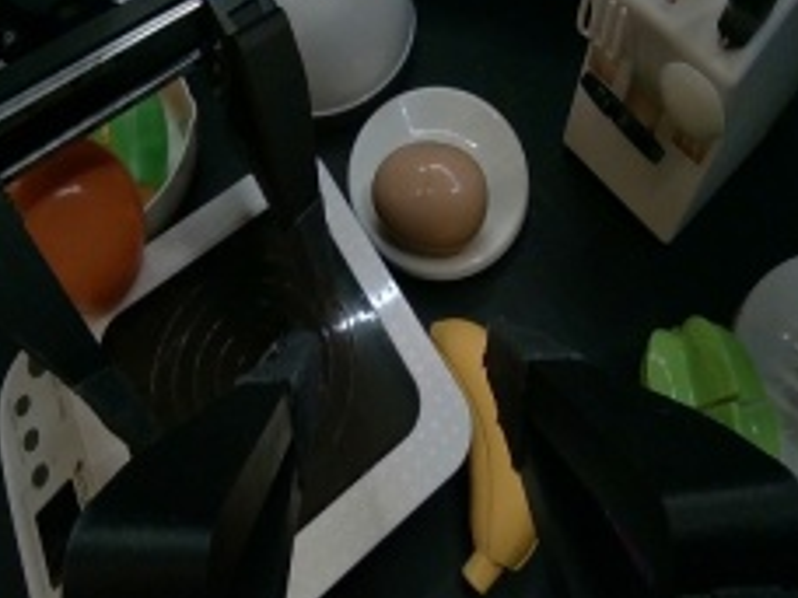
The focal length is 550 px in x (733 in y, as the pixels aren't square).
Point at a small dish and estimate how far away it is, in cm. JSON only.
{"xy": [505, 183], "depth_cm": 27.4}
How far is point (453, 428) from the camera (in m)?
0.215
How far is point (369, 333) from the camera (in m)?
0.232
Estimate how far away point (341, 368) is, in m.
0.227
